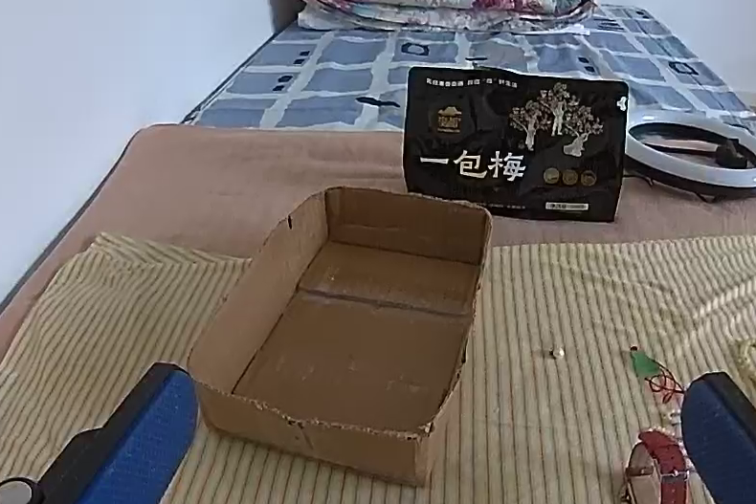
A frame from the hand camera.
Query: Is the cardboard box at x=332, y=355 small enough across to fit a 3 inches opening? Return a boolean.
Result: False
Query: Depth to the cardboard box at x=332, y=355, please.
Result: About 17.6 inches.
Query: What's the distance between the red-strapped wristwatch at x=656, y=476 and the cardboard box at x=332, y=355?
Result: About 10.1 inches.
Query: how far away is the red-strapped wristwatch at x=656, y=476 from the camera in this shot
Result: About 12.2 inches.
